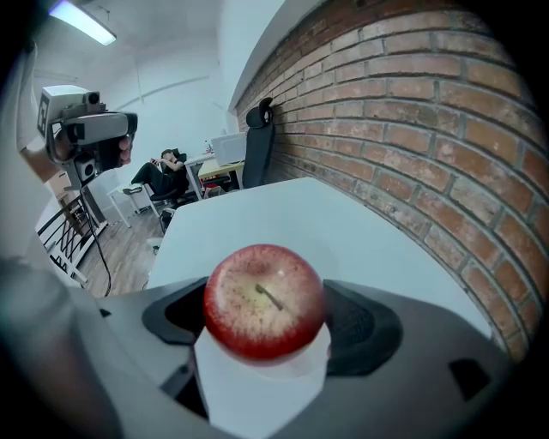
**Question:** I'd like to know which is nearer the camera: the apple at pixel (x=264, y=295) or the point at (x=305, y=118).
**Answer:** Going with the apple at pixel (x=264, y=295).

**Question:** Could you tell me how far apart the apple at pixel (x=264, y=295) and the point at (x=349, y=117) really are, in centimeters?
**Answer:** About 49.3 centimeters apart.

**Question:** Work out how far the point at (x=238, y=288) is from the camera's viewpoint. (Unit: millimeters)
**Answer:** Approximately 61 millimeters.

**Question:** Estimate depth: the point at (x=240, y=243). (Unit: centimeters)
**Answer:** 28.6 centimeters, roughly.

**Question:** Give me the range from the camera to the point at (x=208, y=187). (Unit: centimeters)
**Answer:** Somewhere near 105.4 centimeters.

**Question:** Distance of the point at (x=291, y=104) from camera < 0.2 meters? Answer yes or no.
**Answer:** no

